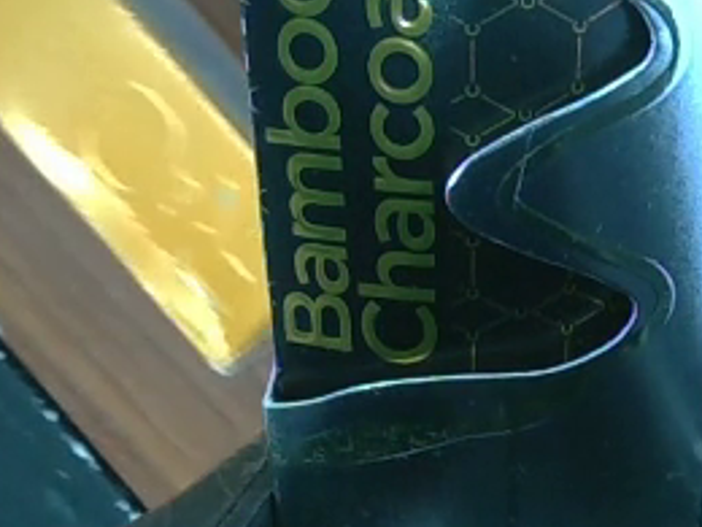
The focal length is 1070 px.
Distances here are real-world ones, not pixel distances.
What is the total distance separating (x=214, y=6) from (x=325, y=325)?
0.19 metres

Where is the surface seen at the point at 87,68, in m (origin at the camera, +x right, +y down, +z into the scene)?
(-0.055, -0.041, 0.235)

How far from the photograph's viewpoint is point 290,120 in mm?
96

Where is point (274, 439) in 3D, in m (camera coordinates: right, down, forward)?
(-0.008, 0.018, 0.110)

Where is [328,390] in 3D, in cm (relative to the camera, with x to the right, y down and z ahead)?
(-0.2, 1.3, 10.6)

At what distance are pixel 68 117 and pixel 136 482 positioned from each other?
0.349 ft

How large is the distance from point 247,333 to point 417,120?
13.8cm

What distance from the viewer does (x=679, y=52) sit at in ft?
0.29

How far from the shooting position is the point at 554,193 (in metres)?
0.09

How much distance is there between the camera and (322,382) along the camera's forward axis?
0.11m

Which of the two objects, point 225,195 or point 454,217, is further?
point 225,195

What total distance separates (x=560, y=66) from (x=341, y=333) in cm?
3.3

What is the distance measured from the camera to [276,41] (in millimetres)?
93

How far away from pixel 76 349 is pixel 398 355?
210 millimetres

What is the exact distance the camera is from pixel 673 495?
0.10 m

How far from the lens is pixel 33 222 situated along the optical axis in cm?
30.0

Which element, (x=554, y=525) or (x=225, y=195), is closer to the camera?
(x=554, y=525)

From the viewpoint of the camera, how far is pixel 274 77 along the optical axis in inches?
3.73

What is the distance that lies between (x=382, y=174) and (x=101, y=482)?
0.22 metres

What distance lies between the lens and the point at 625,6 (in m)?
0.09
